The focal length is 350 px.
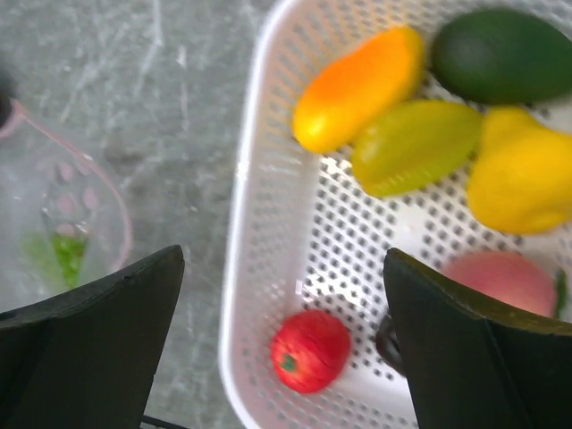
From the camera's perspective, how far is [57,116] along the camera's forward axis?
17.65 inches

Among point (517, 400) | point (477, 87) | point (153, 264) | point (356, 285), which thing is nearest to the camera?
point (517, 400)

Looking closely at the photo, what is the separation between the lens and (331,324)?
292mm

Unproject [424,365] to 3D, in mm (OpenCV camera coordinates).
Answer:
(38, 44, 101)

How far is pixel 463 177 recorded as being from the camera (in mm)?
278

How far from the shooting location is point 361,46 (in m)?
0.261

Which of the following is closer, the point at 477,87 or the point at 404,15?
the point at 477,87

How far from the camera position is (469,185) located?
23.6 centimetres

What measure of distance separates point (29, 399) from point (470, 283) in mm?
231

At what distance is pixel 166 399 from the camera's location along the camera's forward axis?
41.2cm

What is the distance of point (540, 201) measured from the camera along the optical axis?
207 millimetres

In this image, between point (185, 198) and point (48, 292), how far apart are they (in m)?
0.269

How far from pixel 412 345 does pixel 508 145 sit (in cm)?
16.1

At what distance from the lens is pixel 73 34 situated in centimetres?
42.8

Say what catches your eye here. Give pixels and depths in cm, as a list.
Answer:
- white basket [246,269]: 27.3 cm

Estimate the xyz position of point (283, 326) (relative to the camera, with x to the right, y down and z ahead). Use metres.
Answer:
(-0.008, 0.095, 0.291)

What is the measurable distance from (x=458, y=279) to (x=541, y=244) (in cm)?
8.2

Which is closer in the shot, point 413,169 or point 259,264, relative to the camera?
point 413,169
